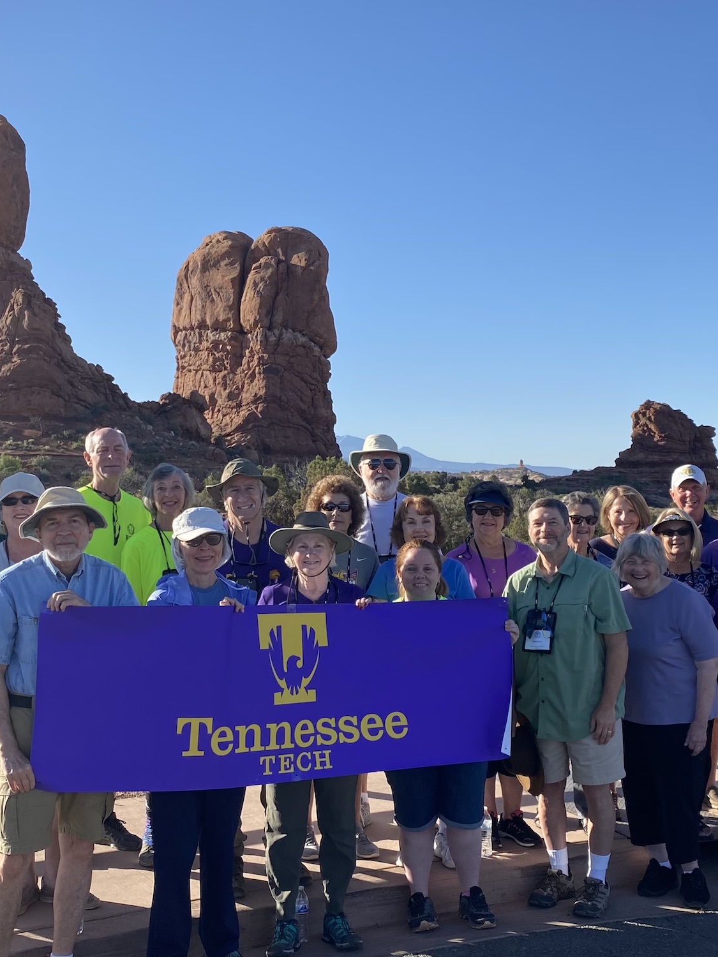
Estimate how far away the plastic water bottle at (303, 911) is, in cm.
432.8
